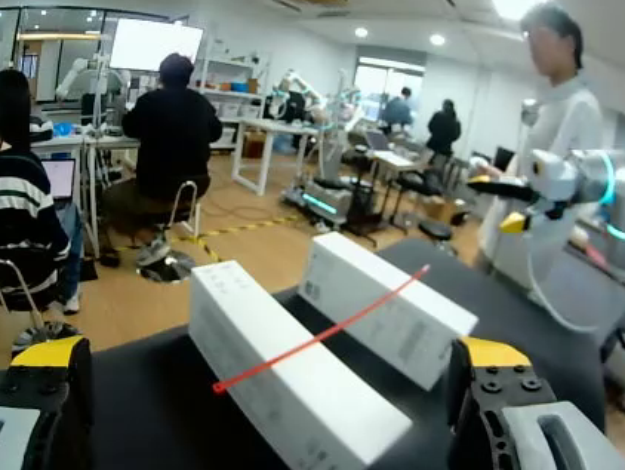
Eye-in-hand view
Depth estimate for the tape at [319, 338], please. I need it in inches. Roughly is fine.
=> 12
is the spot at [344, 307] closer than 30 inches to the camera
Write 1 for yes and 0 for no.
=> 1
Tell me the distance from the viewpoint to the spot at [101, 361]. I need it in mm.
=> 295
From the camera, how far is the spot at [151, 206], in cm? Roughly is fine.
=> 140
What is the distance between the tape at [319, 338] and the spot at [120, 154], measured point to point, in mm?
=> 3603
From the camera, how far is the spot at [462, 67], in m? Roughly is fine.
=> 4.26
